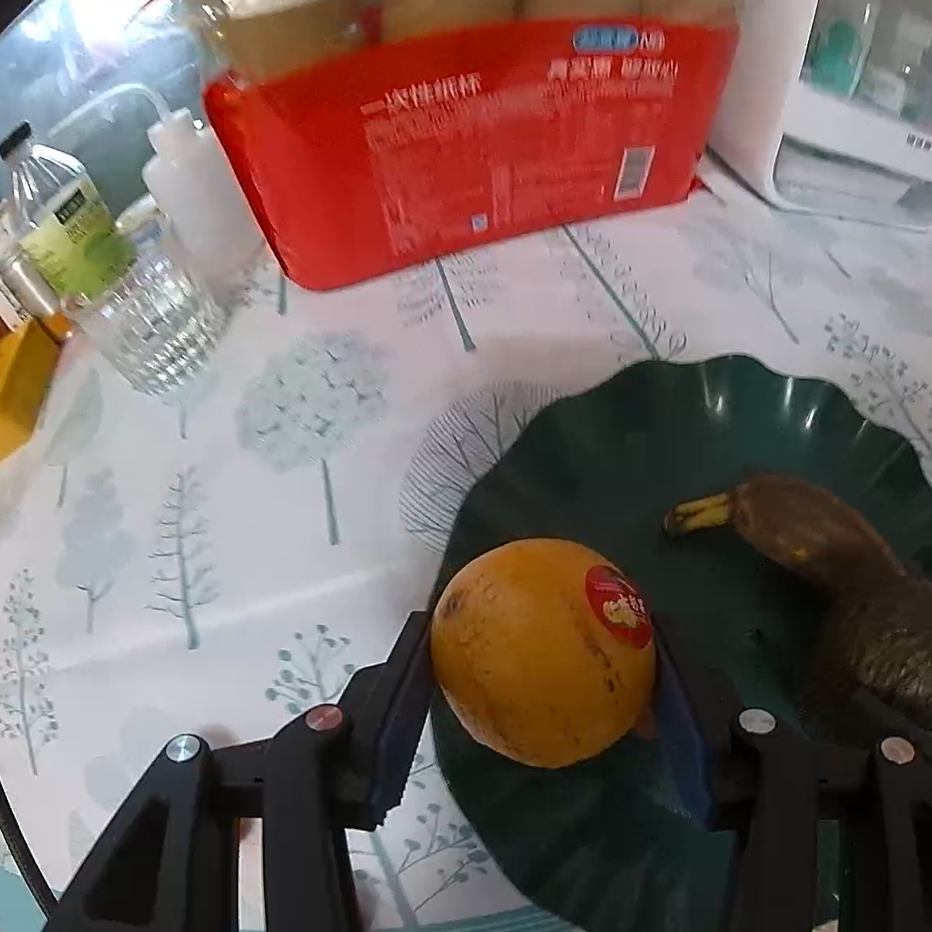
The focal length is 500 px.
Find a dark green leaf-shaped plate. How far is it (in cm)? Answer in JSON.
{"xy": [697, 422], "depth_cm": 20.0}
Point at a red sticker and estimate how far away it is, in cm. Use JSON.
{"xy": [618, 606], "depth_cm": 9.7}
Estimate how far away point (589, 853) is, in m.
0.133
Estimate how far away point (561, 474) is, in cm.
18.8
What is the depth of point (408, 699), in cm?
8.6
